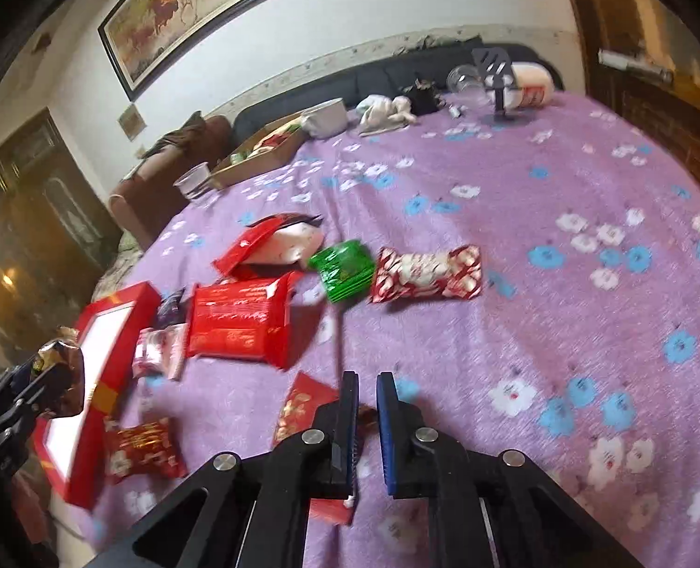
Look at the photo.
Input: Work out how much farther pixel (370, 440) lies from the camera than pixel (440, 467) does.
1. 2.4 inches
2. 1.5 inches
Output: 1.
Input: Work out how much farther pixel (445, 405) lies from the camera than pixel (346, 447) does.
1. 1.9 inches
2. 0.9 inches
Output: 1.
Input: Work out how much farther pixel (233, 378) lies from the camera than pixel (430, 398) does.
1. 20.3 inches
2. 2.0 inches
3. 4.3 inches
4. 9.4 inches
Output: 2.
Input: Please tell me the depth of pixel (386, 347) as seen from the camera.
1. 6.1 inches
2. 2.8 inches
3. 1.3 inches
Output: 1.
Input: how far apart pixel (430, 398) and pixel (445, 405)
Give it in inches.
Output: 0.3 inches
